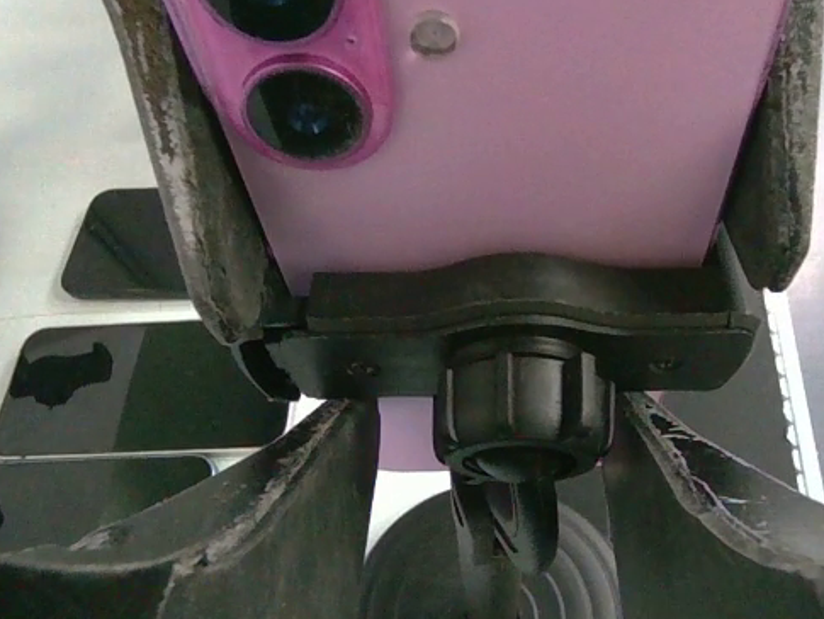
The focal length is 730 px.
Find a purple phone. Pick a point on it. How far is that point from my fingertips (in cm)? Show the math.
Where the fingertips would meet: pixel (480, 388), depth ~ 14.9 cm
Purple phone: pixel (479, 60), depth ~ 8.5 cm
Forward = object depth - fingertip depth = 8.5 - 14.9 = -6.4 cm
Right of the fingertips ~ 0.1 cm
Down from the fingertips ~ -4.6 cm
Straight-line distance = sqrt(forward**2 + right**2 + down**2) = sqrt((-6.4)**2 + 0.1**2 + (-4.6)**2) = 7.9 cm
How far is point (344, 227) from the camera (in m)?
0.105
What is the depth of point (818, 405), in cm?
31.9
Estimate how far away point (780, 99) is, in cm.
9.1
